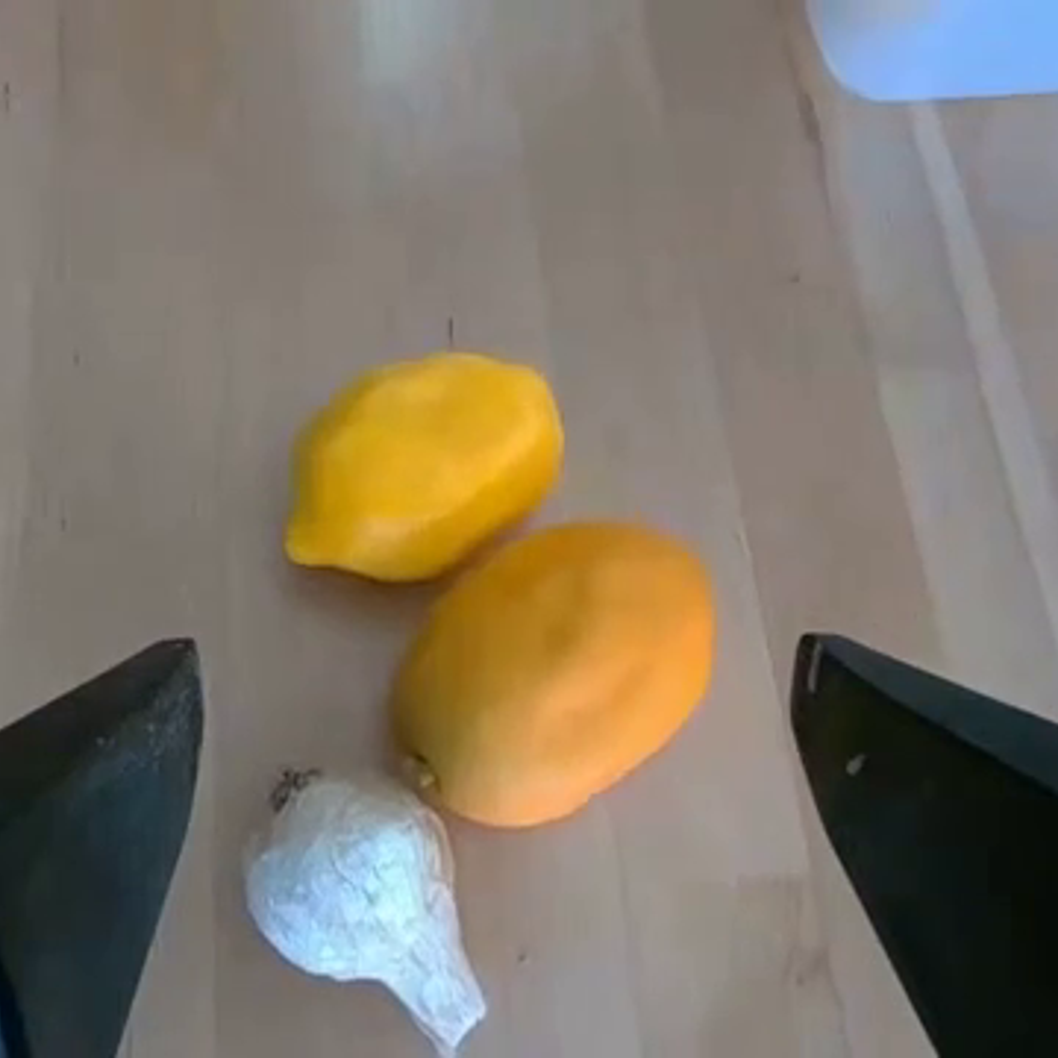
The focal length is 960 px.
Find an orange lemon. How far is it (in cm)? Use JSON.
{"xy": [553, 674], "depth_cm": 18.4}
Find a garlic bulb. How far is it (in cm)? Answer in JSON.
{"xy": [362, 889], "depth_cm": 18.1}
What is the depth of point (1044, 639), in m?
0.251
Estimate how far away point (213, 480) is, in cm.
24.6
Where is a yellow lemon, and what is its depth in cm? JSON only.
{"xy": [427, 462], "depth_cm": 20.7}
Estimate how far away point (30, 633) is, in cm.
22.9
